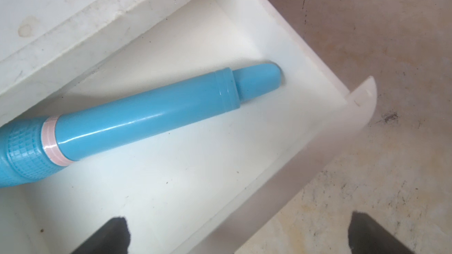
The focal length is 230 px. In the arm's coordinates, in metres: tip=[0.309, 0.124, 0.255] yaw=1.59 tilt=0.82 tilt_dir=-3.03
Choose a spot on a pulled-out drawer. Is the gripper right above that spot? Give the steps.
Pulled-out drawer: at (260, 205)
Where the gripper would land: (242, 227)
Offset right in the picture ≈ 0.010 m
Offset up in the picture ≈ 0.011 m
Picture right, in the arm's axes = (cos(yaw), sin(yaw)) = (cos(1.59), sin(1.59)) = (-0.019, 1.000)
Picture up, in the arm's axes = (-sin(yaw), cos(yaw)) = (-1.000, -0.019)
Move = offset right * picture right + offset up * picture up = 0.010 * (-0.019, 1.000) + 0.011 * (-1.000, -0.019) = (-0.011, 0.010) m
New position = tip + move = (0.309, 0.124) + (-0.011, 0.010) = (0.298, 0.134) m
Distance to move = sqrt((-0.011)^2 + 0.010^2) = 0.015 m
Lined up (within 0.02 m)? 0.015 < 0.02, so yes
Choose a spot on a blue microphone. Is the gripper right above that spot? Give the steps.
Blue microphone: at (118, 119)
Where the gripper would land: (242, 227)
Offset right in the picture ≈ -0.092 m
Offset up in the picture ≈ 0.063 m
Picture right, in the arm's axes = (cos(yaw), sin(yaw)) = (cos(1.59), sin(1.59)) = (-0.019, 1.000)
Picture up, in the arm's axes = (-sin(yaw), cos(yaw)) = (-1.000, -0.019)
Move = offset right * picture right + offset up * picture up = -0.092 * (-0.019, 1.000) + 0.063 * (-1.000, -0.019) = (-0.061, -0.093) m
New position = tip + move = (0.309, 0.124) + (-0.061, -0.093) = (0.248, 0.031) m
Distance to move = sqrt((-0.061)^2 + (-0.093)^2) = 0.111 m
Lined up (within 0.02 m)? 0.111 >= 0.02, so no
